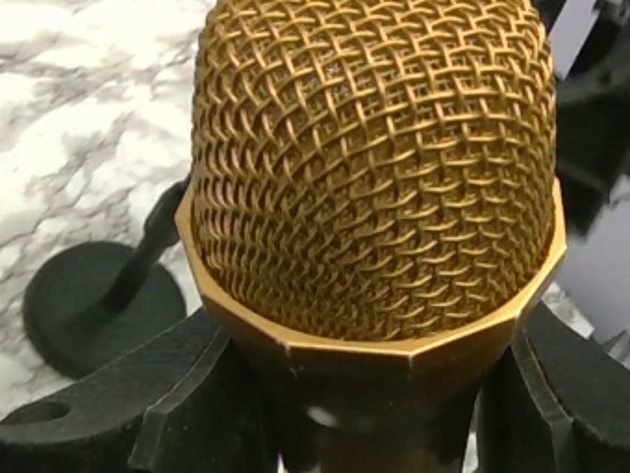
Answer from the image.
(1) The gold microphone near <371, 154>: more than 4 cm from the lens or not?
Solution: Yes.
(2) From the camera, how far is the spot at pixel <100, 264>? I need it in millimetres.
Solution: I'd say 544 mm.
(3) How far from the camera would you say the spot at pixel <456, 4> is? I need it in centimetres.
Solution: Depth: 7.6 cm.
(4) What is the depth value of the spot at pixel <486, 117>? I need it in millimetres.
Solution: Approximately 72 mm.
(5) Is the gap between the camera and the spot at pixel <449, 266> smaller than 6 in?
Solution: Yes.
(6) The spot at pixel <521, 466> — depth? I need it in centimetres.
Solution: 7.6 cm, roughly.
